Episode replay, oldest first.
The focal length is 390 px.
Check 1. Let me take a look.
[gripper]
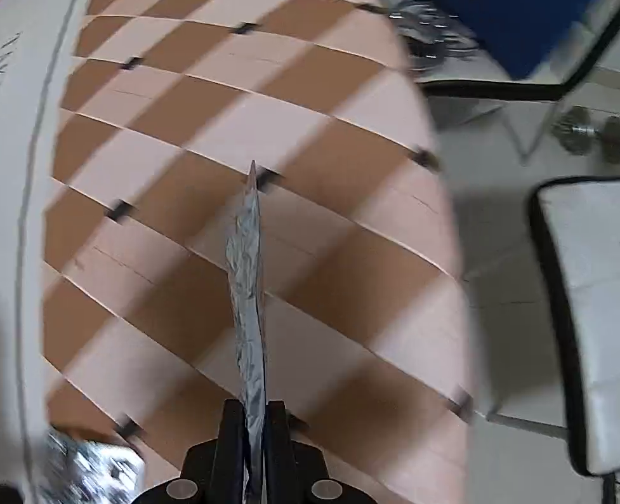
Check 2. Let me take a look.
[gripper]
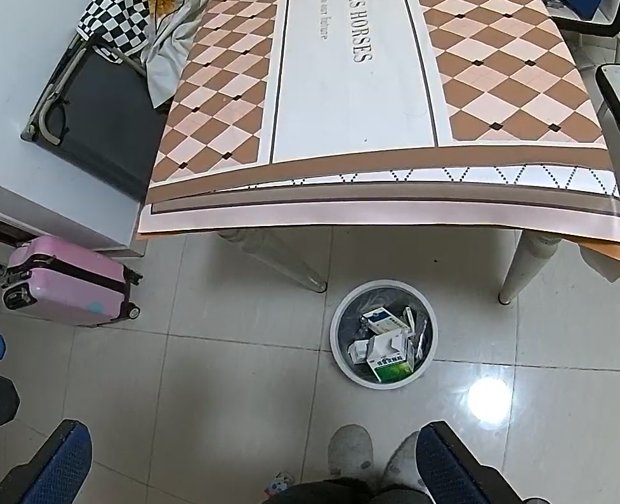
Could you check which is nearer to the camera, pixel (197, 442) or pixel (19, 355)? pixel (197, 442)
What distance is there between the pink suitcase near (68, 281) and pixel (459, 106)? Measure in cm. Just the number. 126.6
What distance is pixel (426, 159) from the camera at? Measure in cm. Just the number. 48.6
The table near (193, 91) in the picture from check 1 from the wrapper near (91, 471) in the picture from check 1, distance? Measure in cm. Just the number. 25.1
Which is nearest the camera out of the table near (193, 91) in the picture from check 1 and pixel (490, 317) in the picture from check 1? table near (193, 91) in the picture from check 1
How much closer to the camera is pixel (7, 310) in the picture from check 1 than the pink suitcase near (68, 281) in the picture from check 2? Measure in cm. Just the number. 95.3
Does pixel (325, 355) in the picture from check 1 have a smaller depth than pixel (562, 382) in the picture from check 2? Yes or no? Yes
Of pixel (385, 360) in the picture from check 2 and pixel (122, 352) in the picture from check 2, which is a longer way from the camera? pixel (122, 352) in the picture from check 2
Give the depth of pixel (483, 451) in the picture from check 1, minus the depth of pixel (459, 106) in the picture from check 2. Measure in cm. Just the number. 26.3
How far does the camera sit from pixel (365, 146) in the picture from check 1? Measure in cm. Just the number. 21.9
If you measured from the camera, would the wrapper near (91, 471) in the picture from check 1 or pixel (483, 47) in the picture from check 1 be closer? wrapper near (91, 471) in the picture from check 1
